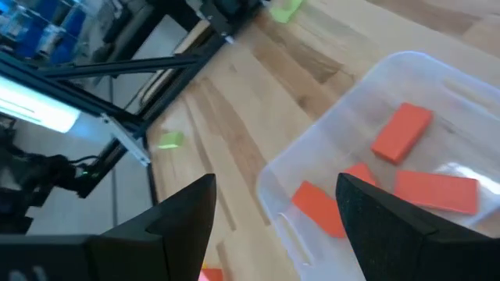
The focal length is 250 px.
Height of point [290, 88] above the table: 0.000 m
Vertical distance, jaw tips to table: 0.199 m
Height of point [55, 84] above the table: 0.208 m
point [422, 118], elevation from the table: 0.020 m
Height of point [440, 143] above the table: 0.000 m
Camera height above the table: 0.290 m
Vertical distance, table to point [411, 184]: 0.020 m
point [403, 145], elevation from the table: 0.020 m
